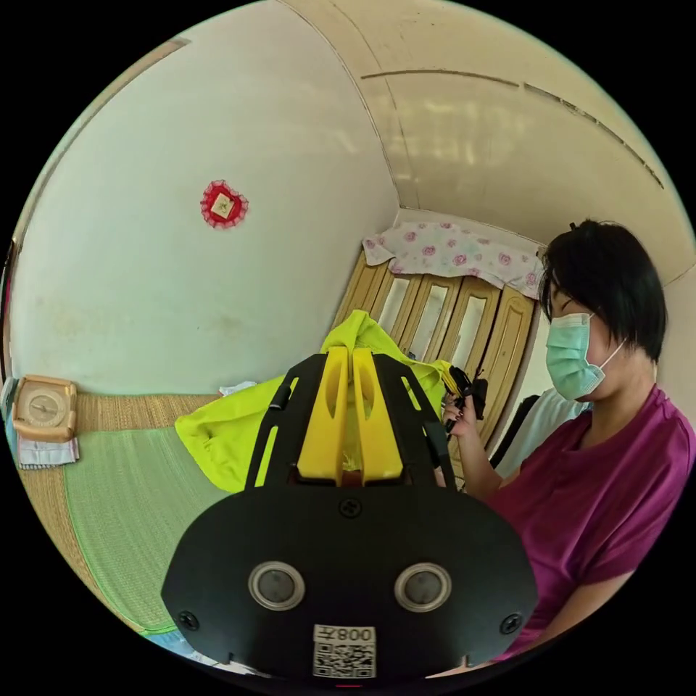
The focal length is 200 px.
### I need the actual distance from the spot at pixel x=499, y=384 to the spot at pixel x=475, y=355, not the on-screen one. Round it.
0.4 metres.

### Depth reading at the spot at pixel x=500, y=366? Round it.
1.5 metres.

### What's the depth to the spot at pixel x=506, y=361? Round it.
1.5 metres.

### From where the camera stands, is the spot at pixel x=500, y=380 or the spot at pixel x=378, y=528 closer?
The spot at pixel x=378, y=528.

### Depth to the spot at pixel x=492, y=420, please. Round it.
1.6 metres.

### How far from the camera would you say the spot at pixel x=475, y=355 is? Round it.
1.6 metres.

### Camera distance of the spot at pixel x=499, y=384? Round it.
1.6 metres.

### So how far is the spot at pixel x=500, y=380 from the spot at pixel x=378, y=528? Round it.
2.0 metres.

